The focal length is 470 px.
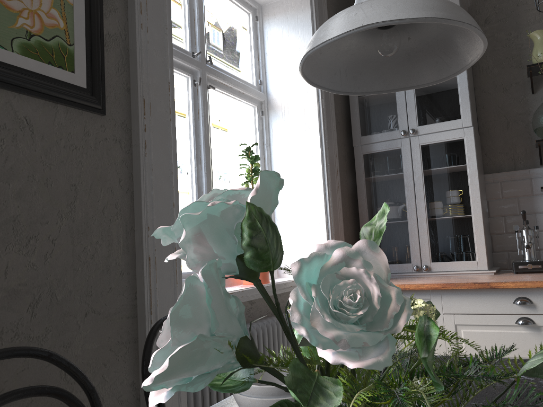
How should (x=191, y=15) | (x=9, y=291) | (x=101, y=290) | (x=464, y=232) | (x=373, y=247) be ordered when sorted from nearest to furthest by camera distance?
(x=373, y=247)
(x=9, y=291)
(x=101, y=290)
(x=191, y=15)
(x=464, y=232)

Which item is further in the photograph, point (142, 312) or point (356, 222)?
point (356, 222)

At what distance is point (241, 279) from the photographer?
340mm

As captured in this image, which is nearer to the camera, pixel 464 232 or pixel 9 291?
pixel 9 291

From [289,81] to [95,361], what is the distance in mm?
2218

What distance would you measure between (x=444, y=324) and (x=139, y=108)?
1.92 meters

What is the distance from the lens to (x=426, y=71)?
1.11 m

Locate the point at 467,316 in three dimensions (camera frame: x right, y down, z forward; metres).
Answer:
(0.93, 0.60, 2.49)

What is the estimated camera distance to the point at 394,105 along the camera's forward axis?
3.22 metres

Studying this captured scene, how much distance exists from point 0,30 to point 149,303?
2.89ft

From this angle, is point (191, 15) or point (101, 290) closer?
point (101, 290)

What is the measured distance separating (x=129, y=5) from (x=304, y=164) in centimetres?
159

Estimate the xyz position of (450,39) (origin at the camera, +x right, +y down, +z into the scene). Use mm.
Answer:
(345, -356, 1020)

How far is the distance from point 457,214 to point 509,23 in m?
1.44

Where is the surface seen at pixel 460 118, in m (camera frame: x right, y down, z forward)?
(1.08, -0.55, 3.01)

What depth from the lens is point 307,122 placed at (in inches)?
119

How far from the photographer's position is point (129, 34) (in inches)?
63.2

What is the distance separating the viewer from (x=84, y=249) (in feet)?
4.47

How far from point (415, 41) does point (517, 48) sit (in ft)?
8.58

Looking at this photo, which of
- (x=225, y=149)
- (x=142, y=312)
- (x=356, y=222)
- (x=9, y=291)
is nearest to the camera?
(x=9, y=291)

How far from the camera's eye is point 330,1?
339 cm

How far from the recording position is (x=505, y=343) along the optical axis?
240 cm

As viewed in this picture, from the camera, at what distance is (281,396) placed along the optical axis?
776mm
